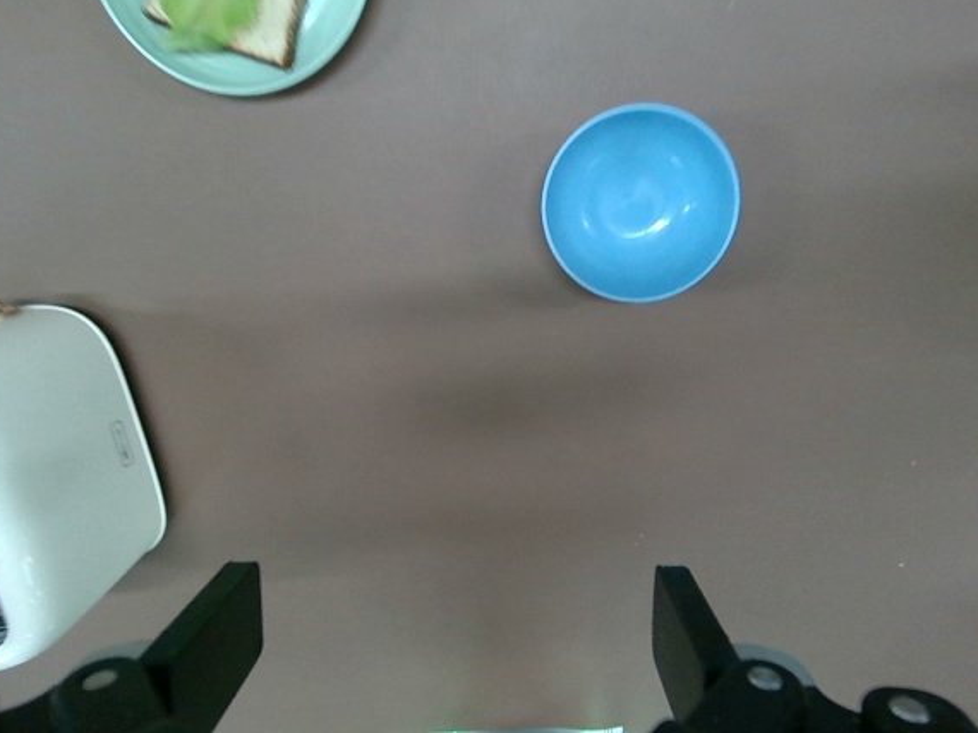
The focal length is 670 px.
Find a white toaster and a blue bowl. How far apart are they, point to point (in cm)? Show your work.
White toaster: pixel (57, 508), depth ≈ 44.7 cm
Blue bowl: pixel (640, 187), depth ≈ 49.0 cm
Difference in the image plane ≈ 46.3 cm
Depth difference = 49.0 - 44.7 = 4.3 cm
Total distance = sqrt(difference in the image plane^2 + depth difference^2) = sqrt(46.3^2 + 4.3^2) = 46.5 cm
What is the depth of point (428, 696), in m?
0.630
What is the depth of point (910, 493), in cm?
55.8
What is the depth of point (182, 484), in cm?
57.9
